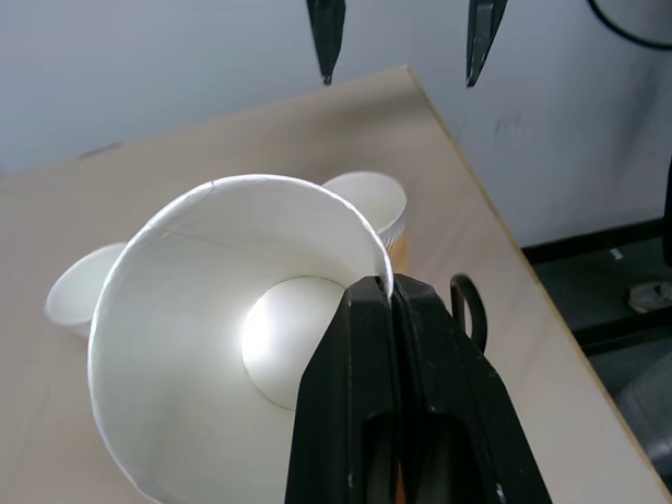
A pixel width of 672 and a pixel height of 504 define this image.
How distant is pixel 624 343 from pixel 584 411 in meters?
0.829

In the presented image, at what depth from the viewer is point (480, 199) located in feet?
1.284

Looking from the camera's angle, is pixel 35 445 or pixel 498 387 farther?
pixel 35 445

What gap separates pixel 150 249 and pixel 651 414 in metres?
0.518

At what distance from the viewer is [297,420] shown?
60 millimetres

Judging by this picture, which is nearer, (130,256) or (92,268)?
(130,256)

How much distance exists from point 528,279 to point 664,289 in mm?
886

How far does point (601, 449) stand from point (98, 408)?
26.0 centimetres

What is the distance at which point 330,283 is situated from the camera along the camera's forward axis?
6.10 inches

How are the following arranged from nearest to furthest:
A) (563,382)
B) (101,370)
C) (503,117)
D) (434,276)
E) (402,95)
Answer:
(101,370), (563,382), (434,276), (402,95), (503,117)

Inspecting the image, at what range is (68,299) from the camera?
0.985 feet

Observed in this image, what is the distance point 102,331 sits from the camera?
3.56 inches

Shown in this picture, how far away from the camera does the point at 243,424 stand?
0.127 metres

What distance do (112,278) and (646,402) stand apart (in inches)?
20.56

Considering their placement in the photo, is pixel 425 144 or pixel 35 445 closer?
pixel 35 445

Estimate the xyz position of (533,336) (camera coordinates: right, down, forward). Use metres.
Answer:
(0.134, 0.057, 0.289)

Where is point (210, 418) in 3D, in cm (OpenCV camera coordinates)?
(-3.5, 4.6, 11.9)

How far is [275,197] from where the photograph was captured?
9.7 cm

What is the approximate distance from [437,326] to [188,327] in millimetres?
82

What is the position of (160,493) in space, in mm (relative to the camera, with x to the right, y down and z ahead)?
(-33, 46, 81)

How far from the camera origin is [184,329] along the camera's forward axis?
12.4 centimetres

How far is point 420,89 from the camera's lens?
21.77 inches

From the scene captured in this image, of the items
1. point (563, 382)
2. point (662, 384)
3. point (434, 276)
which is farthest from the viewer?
point (662, 384)
